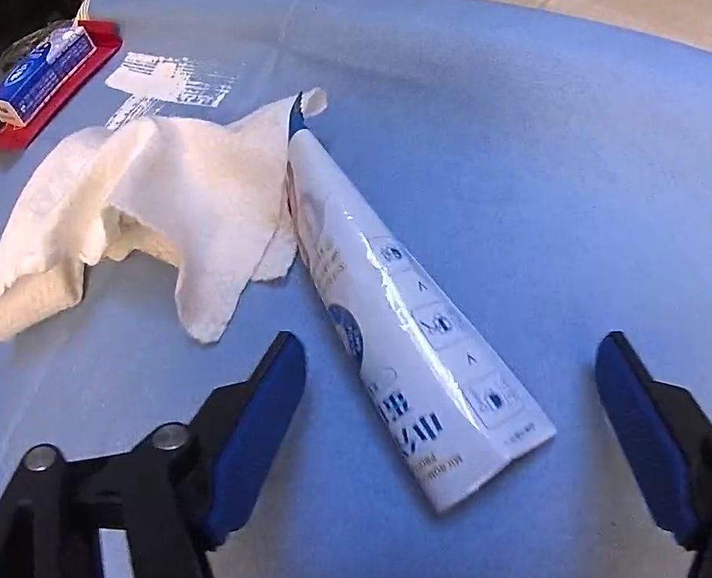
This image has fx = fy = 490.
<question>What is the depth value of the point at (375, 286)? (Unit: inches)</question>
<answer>About 5 in</answer>
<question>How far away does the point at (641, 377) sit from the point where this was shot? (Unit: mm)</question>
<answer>About 86 mm</answer>
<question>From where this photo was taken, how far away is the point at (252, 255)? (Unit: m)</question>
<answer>About 0.16 m</answer>
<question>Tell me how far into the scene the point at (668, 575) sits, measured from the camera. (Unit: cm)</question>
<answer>About 9 cm</answer>
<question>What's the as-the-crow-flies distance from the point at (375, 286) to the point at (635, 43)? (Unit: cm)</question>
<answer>About 14 cm</answer>
